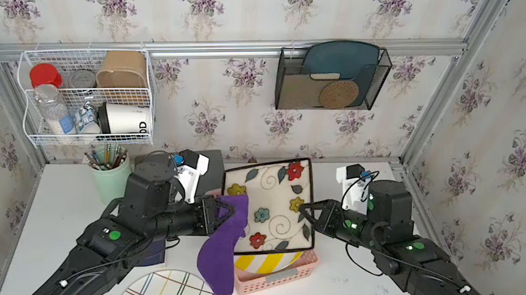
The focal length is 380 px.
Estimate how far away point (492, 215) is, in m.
0.914
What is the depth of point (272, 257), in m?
0.944
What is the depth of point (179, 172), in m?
0.655
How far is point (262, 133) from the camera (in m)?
1.201
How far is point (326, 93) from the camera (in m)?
0.987
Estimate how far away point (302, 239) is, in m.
0.779
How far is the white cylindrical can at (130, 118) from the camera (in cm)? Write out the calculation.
Actual size ≈ 11.2 cm
Endpoints: (107, 118), (152, 118)
Size in pixels = 152 − 107 = 45 px
Depth = focal length × actual size / size in pixels = 380 × 11.2 / 45 = 94.6 cm
